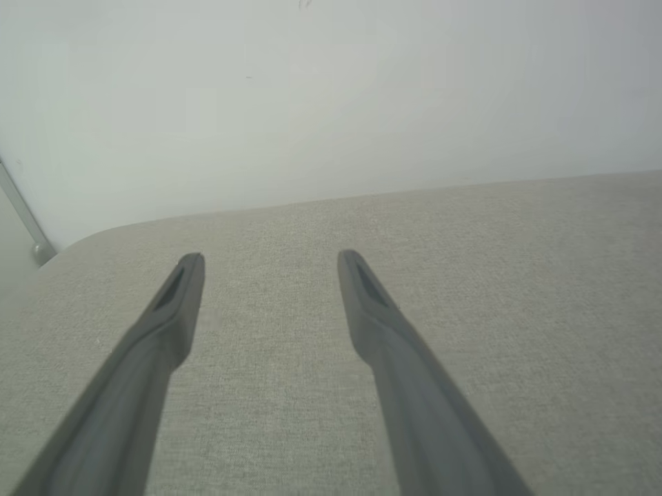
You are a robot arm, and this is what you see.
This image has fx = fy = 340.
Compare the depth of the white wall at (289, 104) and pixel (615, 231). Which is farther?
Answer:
the white wall at (289, 104)
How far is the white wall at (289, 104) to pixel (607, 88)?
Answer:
approx. 52.5 cm
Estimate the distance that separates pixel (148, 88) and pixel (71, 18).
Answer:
approx. 16.2 cm
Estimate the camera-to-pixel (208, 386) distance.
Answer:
approx. 22.5 cm
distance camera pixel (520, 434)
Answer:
approx. 19.6 cm
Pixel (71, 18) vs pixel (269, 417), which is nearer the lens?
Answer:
pixel (269, 417)
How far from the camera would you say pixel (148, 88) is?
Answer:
approx. 55.2 cm
